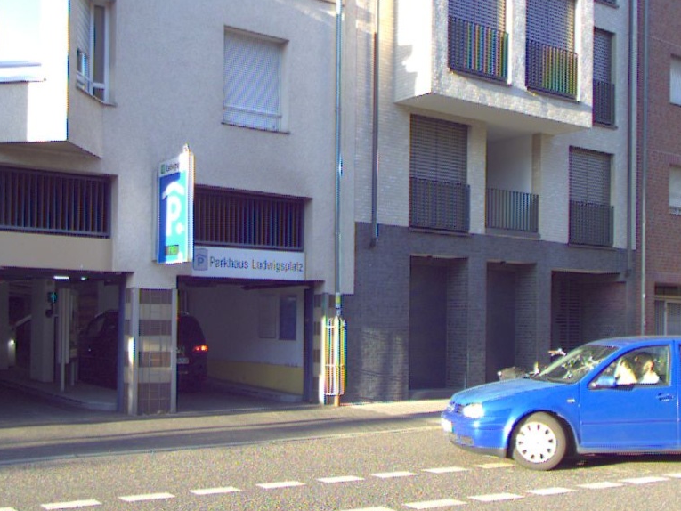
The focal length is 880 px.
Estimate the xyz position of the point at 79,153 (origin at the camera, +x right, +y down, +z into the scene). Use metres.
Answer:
(-4.10, -1.55, 13.53)

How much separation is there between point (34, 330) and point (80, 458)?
9208mm

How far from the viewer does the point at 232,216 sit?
15.8 m

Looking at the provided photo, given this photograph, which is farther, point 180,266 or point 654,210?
point 654,210

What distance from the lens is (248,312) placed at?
18.8 metres

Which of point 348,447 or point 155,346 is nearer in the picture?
point 348,447

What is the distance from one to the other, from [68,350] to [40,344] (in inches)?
56.9

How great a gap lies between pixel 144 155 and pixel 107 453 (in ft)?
19.4

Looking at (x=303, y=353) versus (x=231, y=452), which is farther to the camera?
(x=303, y=353)

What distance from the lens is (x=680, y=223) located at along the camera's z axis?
24585 millimetres

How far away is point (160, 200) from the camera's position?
45.8 ft

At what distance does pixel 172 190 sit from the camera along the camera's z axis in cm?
1374

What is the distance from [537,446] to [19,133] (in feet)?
26.8

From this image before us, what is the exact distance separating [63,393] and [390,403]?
231 inches

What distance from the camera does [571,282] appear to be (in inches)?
936

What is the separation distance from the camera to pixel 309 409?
14.7 meters

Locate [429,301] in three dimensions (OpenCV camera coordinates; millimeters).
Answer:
(1884, 968, 19280)

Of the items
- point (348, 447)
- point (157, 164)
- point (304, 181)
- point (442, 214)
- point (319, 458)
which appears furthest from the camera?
point (442, 214)

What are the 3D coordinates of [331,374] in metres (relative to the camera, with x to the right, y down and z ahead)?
(-0.20, 2.14, 16.47)

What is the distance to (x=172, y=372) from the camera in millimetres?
17196

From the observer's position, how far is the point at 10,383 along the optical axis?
1677cm

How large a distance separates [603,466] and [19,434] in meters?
7.17

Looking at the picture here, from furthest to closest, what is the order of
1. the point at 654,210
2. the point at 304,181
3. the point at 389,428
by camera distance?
the point at 654,210 > the point at 304,181 > the point at 389,428
